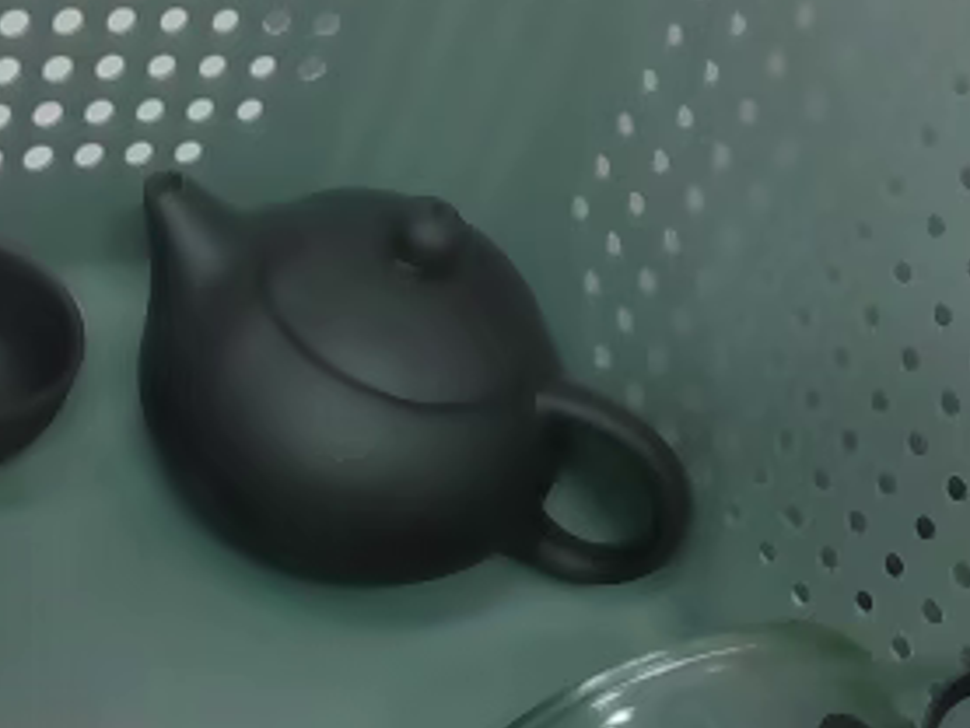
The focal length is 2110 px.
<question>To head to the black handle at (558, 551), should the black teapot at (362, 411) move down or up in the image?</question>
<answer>Down</answer>
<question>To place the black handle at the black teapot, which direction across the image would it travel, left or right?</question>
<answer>Left</answer>
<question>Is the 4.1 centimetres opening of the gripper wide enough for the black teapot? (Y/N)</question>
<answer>N</answer>
